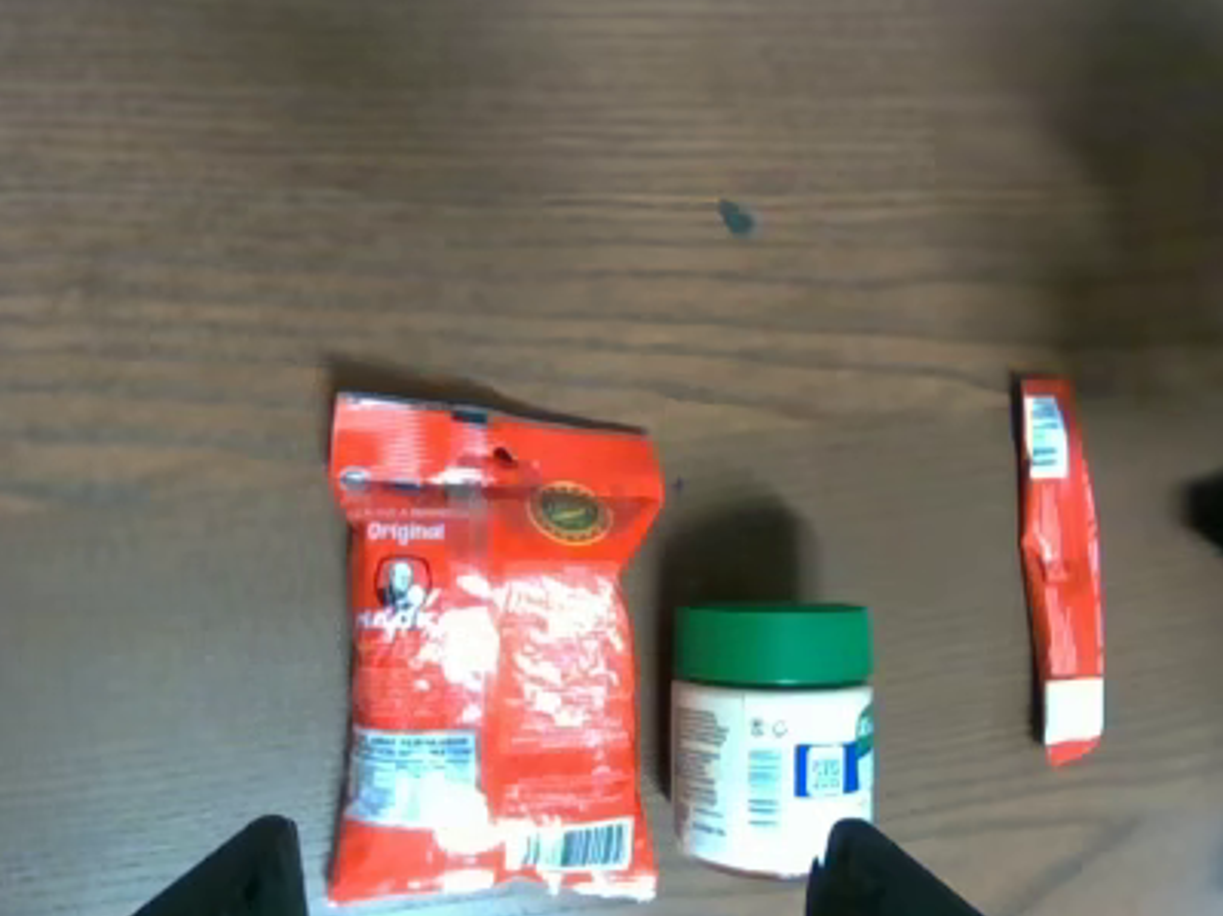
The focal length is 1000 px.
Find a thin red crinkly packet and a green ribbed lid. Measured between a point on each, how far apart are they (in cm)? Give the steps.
Thin red crinkly packet: at (498, 503), depth ~ 32.8 cm
Green ribbed lid: at (743, 644), depth ~ 31.6 cm
Difference in the image plane ~ 9.0 cm
Depth difference = 32.8 - 31.6 = 1.2 cm
Straight-line distance = sqrt(difference in the image plane**2 + depth difference**2) = sqrt(9.0**2 + 1.2**2) = 9.1 cm
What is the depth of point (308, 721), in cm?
33.6
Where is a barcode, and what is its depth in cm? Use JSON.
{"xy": [1043, 408], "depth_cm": 41.1}
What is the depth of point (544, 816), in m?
0.323
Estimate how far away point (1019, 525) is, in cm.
40.8
